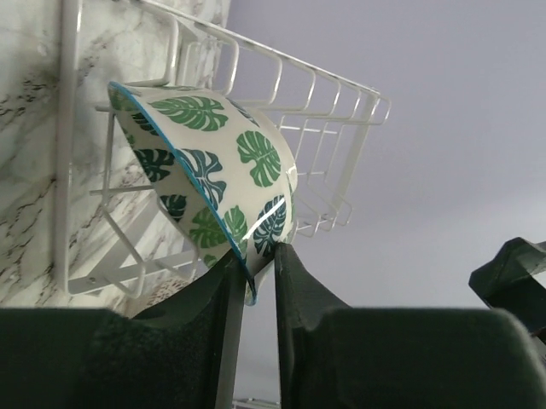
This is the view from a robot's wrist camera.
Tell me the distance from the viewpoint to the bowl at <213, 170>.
About 116 millimetres
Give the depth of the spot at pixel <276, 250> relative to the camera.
About 133 millimetres
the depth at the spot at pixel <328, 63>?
About 559 millimetres
